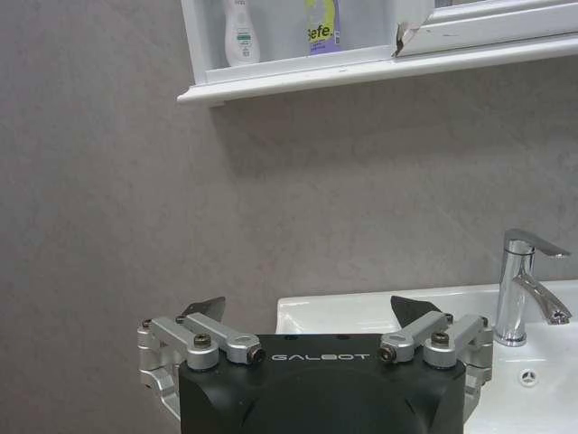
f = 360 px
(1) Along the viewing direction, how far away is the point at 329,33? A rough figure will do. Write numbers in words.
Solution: Forty-seven centimetres.
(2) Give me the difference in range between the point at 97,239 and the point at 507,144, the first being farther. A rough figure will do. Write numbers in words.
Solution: Thirteen centimetres.
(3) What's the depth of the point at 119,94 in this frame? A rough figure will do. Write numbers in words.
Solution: Sixty-one centimetres.
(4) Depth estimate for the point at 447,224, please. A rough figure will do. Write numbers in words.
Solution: Sixty-two centimetres.
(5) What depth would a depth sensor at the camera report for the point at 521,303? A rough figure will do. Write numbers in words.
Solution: Fifty-five centimetres.
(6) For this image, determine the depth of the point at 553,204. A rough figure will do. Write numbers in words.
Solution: Fifty-nine centimetres.
